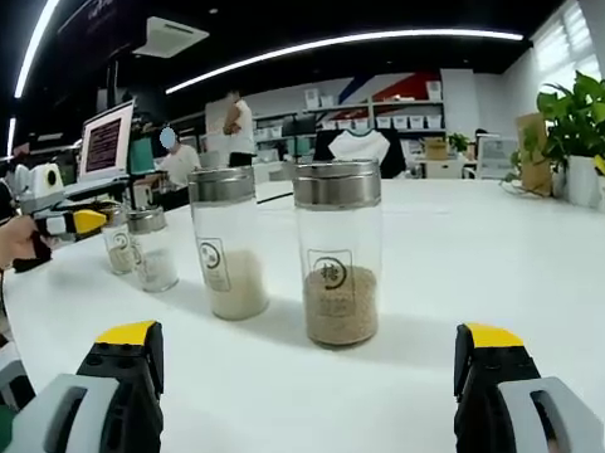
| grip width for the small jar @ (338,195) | 4.8 cm |
